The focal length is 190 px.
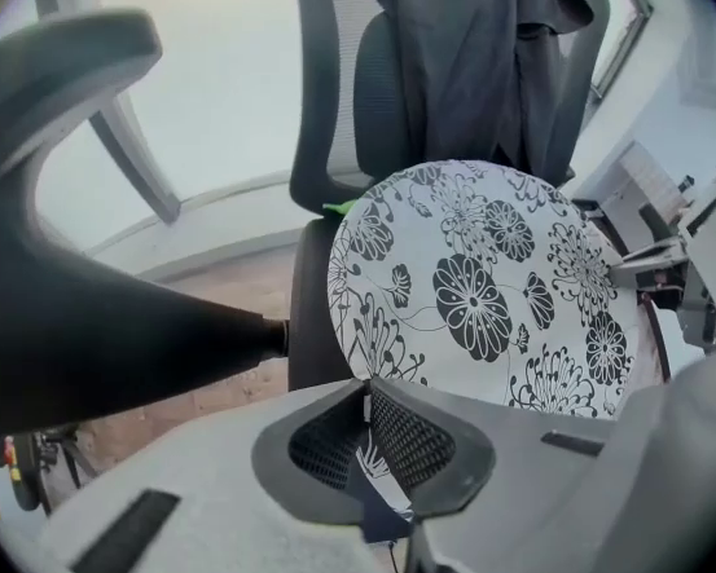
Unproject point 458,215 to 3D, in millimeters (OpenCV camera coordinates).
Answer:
(106, -75, 186)

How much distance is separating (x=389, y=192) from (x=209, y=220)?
936 millimetres

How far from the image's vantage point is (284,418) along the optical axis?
6.8cm

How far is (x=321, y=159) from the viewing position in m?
0.22

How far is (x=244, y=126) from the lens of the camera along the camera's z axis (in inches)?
22.29

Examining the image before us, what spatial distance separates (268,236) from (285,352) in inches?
24.83

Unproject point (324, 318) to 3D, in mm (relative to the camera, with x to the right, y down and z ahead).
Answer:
(-38, 37, 221)

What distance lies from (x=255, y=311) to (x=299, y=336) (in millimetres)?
557

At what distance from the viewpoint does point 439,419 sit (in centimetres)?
6.3

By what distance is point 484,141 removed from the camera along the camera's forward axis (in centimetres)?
19.5

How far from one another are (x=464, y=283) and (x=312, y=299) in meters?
0.17

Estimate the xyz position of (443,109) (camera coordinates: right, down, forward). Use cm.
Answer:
(9.7, -20.1, 16.5)

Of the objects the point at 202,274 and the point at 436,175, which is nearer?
the point at 436,175

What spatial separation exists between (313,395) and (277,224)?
78.0 centimetres

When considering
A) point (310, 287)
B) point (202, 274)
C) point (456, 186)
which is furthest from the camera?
point (202, 274)

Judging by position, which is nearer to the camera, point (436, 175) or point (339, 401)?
point (339, 401)

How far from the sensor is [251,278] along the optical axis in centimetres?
72.5

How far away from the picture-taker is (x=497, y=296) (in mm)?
162

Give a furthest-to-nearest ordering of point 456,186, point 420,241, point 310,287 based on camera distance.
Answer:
1. point 310,287
2. point 456,186
3. point 420,241

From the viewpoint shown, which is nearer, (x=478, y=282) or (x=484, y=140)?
(x=478, y=282)

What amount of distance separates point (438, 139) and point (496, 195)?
100mm

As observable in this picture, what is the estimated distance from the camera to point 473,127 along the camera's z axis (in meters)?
0.18

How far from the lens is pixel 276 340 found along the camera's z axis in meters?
0.21
